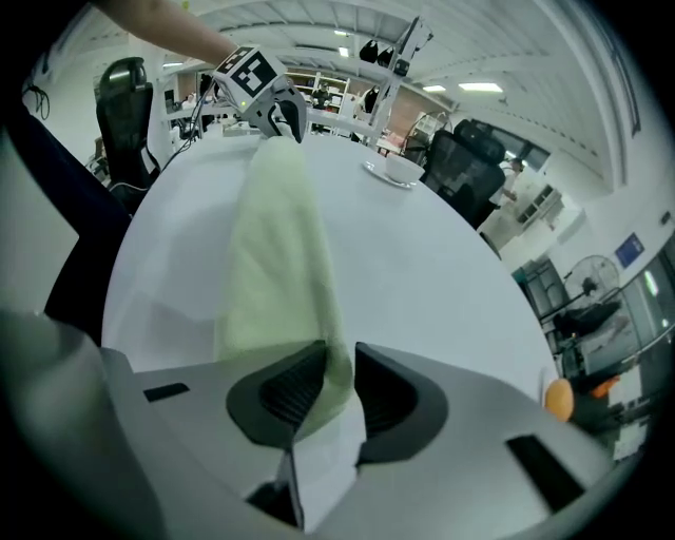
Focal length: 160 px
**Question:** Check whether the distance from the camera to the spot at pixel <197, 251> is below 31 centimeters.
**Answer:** yep

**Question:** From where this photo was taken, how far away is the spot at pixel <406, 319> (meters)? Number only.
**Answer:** 0.149

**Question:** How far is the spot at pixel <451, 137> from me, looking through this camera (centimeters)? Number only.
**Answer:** 66.1

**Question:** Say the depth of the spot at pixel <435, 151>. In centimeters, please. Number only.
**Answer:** 74.3

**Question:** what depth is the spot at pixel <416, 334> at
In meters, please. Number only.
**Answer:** 0.141

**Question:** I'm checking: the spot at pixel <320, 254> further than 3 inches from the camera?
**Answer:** yep

